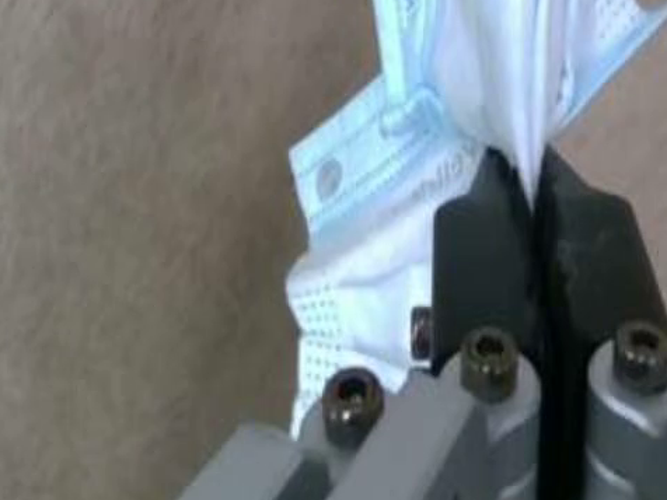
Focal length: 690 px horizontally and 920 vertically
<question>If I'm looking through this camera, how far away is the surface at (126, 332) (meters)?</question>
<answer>Maybe 0.352m.</answer>
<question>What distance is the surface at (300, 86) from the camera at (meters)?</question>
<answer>I'd estimate 0.344m.</answer>
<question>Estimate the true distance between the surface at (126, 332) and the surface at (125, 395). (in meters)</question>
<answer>It's about 0.023m.</answer>
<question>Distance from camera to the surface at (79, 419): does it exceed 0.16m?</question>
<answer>yes</answer>
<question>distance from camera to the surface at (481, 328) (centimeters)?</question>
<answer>Somewhere near 9.7cm.</answer>
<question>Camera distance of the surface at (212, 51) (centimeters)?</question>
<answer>Approximately 36.6cm.</answer>
